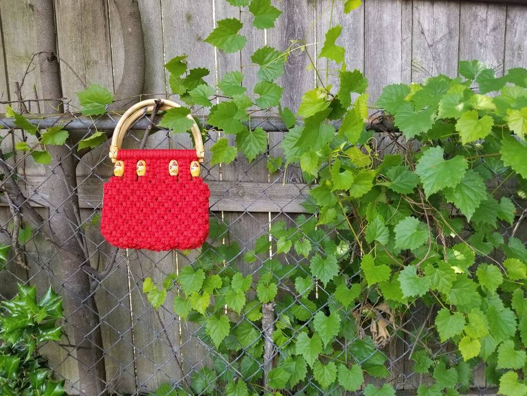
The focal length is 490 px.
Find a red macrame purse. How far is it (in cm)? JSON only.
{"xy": [154, 192], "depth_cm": 113.5}
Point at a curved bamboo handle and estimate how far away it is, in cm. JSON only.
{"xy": [138, 114], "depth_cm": 116.2}
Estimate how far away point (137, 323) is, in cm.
150.2
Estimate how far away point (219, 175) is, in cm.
145.5
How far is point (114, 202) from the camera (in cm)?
113.7
